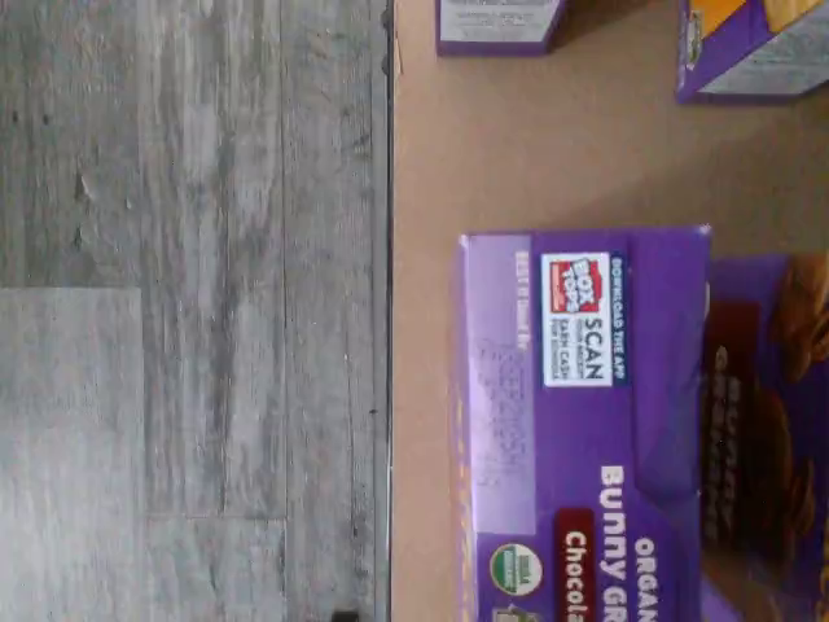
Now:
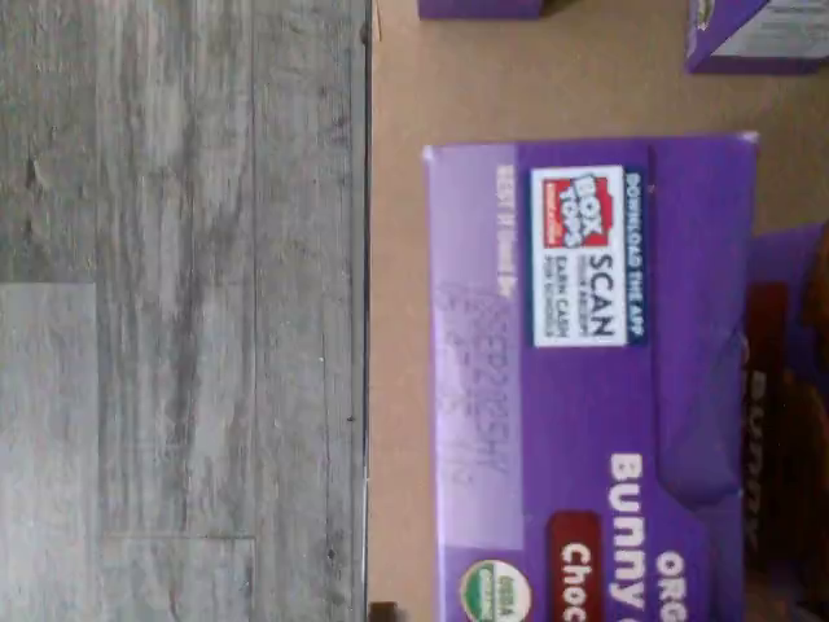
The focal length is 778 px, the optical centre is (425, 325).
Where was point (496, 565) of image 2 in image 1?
[516, 547]
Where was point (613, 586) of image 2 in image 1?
[602, 563]
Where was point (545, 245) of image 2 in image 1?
[552, 311]
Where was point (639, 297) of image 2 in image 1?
[621, 350]
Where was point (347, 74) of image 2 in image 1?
[368, 96]
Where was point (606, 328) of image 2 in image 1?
[597, 373]
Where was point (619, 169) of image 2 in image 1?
[607, 255]
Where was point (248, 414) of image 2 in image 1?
[279, 406]
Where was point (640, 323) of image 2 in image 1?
[622, 369]
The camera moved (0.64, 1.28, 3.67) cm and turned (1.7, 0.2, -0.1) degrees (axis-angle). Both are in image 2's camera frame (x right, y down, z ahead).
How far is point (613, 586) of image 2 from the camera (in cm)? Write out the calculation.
In image 1: (602, 563)
Lens distortion: small
Without the rotation = (602, 563) rotated by (-1.7, -0.2, 0.1) degrees = (600, 589)
Disparity in x = 600 - 613 = -13 px
Pixels from centre = 600 - 425 = 175 px
Depth = (focal length × move right - pixels from centre × move ahead) / disparity = (778 × 0.64 - 175 × 3.67) / (-13) = (497.92 - 642.25) / (-13) = -144.33 / (-13) = 11.1 cm
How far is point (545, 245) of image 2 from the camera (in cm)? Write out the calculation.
In image 1: (552, 311)
Lens distortion: small
Without the rotation = (552, 311) rotated by (-1.7, -0.2, 0.1) degrees = (549, 334)
Disparity in y = 334 - 245 = 89 px
Pixels from centre = 334 - 325 = 9 px
Depth = (focal length × move down - pixels from centre × move ahead) / disparity = (778 × 1.28 - 9 × 3.67) / 89 = (995.84 - 33.03) / 89 = 962.81 / 89 = 10.8 cm
